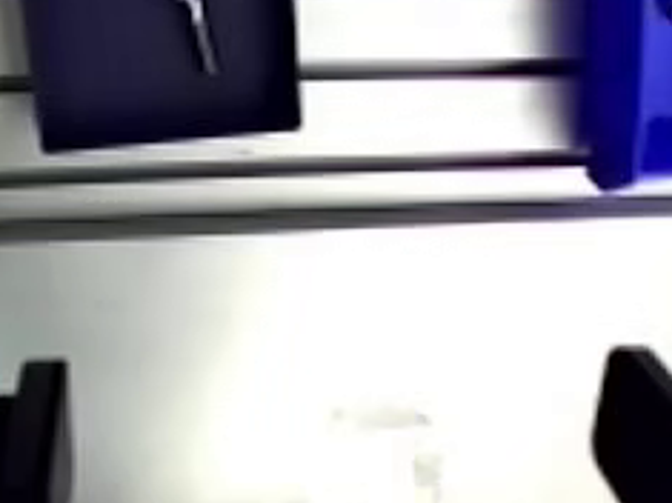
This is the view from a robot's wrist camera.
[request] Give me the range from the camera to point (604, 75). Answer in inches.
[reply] 21in or so.
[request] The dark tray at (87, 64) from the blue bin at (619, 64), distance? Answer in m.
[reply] I get 0.26m.
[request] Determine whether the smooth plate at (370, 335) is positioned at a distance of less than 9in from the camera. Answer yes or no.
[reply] No
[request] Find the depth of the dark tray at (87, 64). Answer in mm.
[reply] Looks like 515mm.
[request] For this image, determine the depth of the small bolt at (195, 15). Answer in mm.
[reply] 503mm or so.
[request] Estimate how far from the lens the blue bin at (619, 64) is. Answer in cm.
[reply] Somewhere near 52cm.
